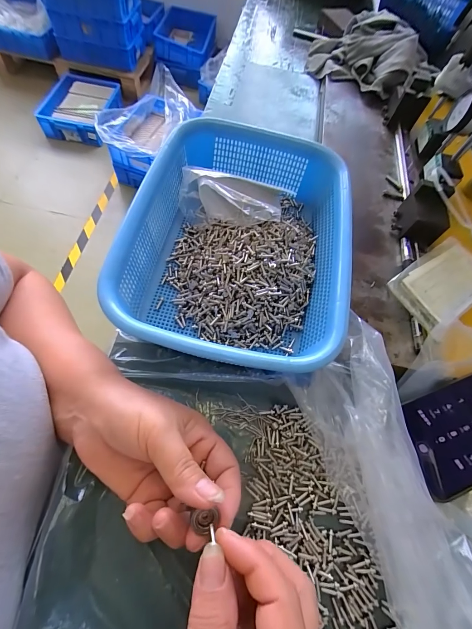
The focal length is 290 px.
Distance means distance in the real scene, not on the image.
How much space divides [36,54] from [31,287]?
89.63 inches

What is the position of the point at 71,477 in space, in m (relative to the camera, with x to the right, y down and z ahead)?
(-0.125, 0.125, 0.217)

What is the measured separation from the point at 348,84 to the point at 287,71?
0.416ft

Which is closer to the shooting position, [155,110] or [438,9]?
[438,9]

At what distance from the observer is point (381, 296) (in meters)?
0.329

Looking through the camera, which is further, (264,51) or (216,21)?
(216,21)

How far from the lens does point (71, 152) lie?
1.563m

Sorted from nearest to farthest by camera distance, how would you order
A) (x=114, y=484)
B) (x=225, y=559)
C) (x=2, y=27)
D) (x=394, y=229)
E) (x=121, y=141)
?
(x=225, y=559) < (x=114, y=484) < (x=394, y=229) < (x=121, y=141) < (x=2, y=27)

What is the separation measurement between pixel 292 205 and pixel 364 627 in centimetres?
41.7

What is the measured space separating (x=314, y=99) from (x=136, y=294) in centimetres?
50.5

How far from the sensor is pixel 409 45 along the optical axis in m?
0.472

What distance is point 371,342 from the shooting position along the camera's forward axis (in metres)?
0.250

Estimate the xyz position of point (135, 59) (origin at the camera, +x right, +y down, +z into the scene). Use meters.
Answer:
(-0.570, -1.439, 1.657)

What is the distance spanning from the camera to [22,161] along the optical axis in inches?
62.04

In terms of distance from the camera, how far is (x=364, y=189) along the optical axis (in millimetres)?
402

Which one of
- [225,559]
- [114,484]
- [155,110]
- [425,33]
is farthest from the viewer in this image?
[155,110]

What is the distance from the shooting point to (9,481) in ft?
0.570

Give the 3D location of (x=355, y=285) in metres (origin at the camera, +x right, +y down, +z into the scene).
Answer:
(0.134, -0.033, 0.331)

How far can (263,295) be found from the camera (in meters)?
0.291

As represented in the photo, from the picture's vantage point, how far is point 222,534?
6.35 inches

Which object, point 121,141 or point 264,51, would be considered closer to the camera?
point 264,51

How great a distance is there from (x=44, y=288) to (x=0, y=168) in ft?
6.217

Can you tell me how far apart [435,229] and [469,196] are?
0.504 feet
